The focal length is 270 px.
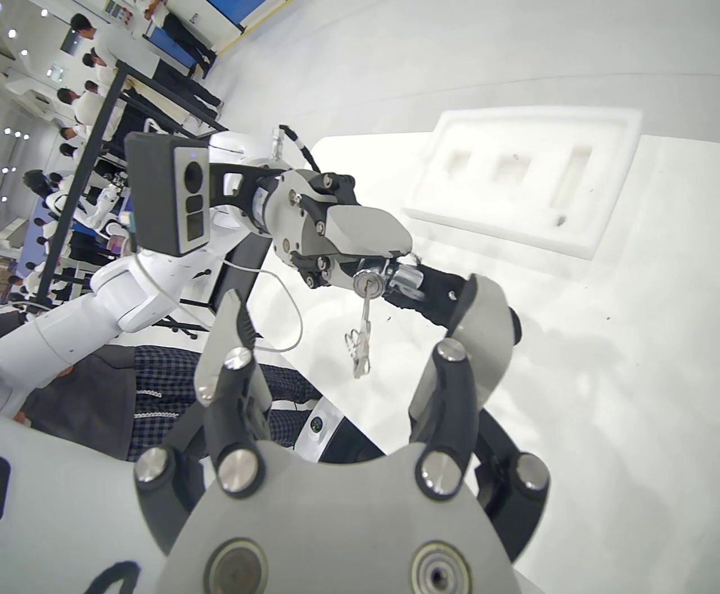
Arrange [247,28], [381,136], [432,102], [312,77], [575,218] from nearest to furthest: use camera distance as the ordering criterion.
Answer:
1. [575,218]
2. [381,136]
3. [432,102]
4. [312,77]
5. [247,28]

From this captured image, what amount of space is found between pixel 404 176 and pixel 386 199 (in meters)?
0.063

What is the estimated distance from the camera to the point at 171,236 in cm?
16.1

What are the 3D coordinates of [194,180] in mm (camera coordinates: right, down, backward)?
(-97, -67, -166)

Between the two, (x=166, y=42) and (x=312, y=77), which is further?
(x=166, y=42)

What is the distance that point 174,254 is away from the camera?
0.166 m

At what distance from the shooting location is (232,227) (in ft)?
1.070

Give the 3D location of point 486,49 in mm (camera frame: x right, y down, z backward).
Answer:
(660, -1146, -1206)

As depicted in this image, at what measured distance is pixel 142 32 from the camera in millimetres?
3746

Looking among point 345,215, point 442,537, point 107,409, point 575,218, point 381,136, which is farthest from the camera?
point 107,409

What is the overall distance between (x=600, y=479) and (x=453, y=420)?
40.2cm

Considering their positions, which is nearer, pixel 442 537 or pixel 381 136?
pixel 442 537

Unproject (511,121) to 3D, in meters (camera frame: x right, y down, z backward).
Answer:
(0.263, -0.270, -0.419)

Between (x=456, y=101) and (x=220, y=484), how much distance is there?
1602 millimetres

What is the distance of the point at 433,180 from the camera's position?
494 mm

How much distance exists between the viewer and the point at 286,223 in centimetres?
22.0

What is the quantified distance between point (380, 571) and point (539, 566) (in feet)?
1.500

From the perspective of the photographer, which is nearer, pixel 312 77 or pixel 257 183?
pixel 257 183

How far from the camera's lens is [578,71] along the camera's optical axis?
0.931 m

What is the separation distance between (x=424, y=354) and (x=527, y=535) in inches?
16.45

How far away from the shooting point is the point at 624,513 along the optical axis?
267 mm

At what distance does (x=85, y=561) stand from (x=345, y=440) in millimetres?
703

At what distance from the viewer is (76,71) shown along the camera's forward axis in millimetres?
3795
